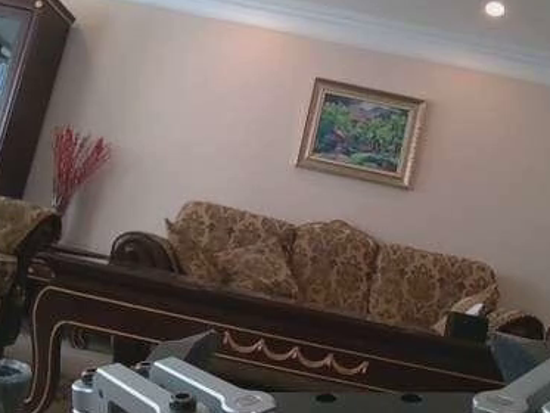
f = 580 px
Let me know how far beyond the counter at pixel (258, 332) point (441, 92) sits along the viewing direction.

220 cm

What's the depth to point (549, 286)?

376 cm

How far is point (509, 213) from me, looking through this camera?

385 cm

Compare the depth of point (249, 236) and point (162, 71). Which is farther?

point (162, 71)

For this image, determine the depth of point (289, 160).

404 cm

